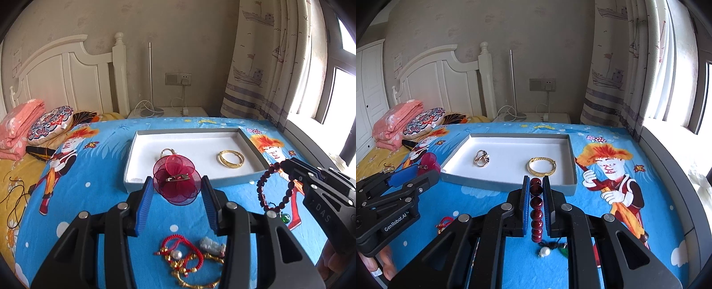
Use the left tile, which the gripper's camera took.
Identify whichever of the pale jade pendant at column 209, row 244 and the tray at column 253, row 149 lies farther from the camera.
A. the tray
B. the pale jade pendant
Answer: A
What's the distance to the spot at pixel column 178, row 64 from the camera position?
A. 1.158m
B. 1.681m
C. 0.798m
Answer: C
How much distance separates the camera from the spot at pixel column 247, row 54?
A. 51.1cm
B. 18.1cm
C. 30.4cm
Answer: A
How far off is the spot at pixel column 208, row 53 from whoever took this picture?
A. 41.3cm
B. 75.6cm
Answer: B
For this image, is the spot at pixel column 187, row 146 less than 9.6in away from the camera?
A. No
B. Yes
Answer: A
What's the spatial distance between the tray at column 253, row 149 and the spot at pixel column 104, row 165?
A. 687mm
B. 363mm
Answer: B
